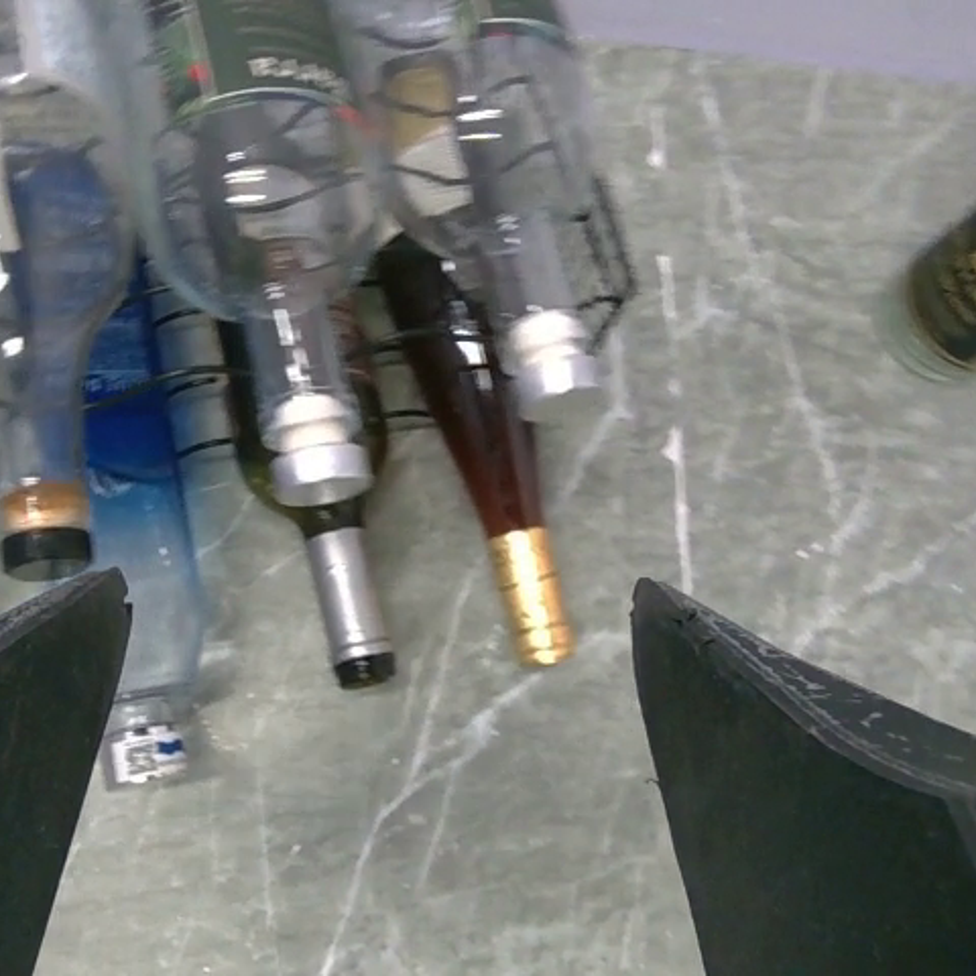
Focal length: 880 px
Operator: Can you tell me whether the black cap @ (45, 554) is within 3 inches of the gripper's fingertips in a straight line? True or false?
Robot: false
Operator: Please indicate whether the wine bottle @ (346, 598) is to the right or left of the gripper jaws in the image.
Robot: left
